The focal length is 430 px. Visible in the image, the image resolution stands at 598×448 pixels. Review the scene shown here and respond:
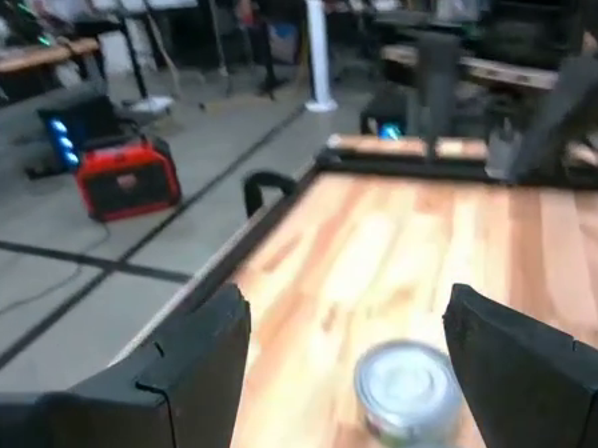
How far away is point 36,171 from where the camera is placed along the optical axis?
3.43 metres

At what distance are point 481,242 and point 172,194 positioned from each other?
92.70 inches

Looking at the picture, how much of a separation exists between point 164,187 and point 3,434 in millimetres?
2724

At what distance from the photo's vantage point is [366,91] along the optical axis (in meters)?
4.52

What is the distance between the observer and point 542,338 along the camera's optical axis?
0.241ft

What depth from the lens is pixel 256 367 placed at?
416 millimetres

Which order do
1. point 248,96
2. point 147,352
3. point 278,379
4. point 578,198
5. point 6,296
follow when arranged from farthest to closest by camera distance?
point 248,96
point 6,296
point 578,198
point 278,379
point 147,352

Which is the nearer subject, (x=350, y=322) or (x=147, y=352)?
(x=147, y=352)

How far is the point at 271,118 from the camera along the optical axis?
4083 mm

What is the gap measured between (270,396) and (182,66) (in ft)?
18.45

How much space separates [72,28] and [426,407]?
4298mm

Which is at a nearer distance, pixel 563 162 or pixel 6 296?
pixel 563 162

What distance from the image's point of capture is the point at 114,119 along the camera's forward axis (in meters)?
3.54

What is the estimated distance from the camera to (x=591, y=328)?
1.344ft

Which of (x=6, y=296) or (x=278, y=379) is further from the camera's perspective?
(x=6, y=296)

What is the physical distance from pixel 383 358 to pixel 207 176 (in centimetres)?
284.3

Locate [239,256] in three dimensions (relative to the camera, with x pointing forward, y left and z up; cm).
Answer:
(57.5, 7.9, -4.4)

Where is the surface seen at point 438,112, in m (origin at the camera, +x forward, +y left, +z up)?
(0.268, -0.087, 0.069)

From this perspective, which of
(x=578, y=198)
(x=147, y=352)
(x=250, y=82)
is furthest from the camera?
(x=250, y=82)

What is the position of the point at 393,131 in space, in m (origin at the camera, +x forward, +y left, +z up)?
(2.244, -0.488, 0.480)

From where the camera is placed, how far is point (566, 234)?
0.55 metres

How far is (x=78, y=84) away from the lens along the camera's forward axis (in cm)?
358.2

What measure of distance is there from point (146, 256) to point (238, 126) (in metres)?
2.06
